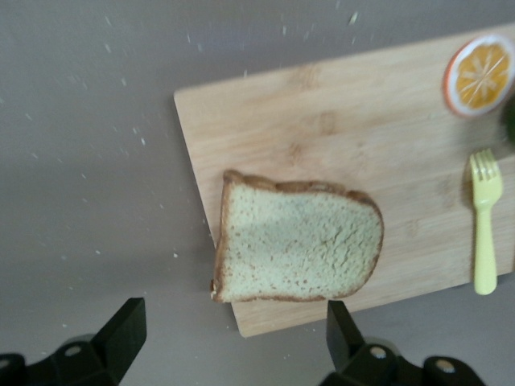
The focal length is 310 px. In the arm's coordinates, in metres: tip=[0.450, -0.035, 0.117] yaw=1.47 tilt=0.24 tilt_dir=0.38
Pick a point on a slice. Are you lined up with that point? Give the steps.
Slice: at (299, 241)
Where the gripper would land: (231, 231)
Offset right in the image ≈ 0.057 m
Offset up in the image ≈ -0.014 m
Image right, in the arm's axes = (cos(yaw), sin(yaw)) = (cos(1.47), sin(1.47)) = (0.101, 0.995)
Image up, in the arm's axes = (-sin(yaw), cos(yaw)) = (-0.995, 0.101)
Move = offset right * image right + offset up * image up = 0.057 * (0.101, 0.995) + (-0.014) * (-0.995, 0.101) = (0.020, 0.055) m
Target = tip + move = (0.450, -0.035) + (0.020, 0.055) = (0.470, 0.020) m
Distance to move = sqrt(0.020^2 + 0.055^2) = 0.059 m
Lined up (within 0.02 m)? 0.059 >= 0.02, so no
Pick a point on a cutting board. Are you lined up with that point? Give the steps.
Cutting board: at (364, 121)
Where the gripper would land: (231, 231)
Offset right in the image ≈ 0.108 m
Offset up in the image ≈ 0.083 m
Image right, in the arm's axes = (cos(yaw), sin(yaw)) = (cos(1.47), sin(1.47)) = (0.101, 0.995)
Image up, in the arm's axes = (-sin(yaw), cos(yaw)) = (-0.995, 0.101)
Move = offset right * image right + offset up * image up = 0.108 * (0.101, 0.995) + 0.083 * (-0.995, 0.101) = (-0.072, 0.116) m
Target = tip + move = (0.450, -0.035) + (-0.072, 0.116) = (0.378, 0.081) m
Distance to move = sqrt((-0.072)^2 + 0.116^2) = 0.137 m
Lined up (within 0.02 m)? 0.137 >= 0.02, so no
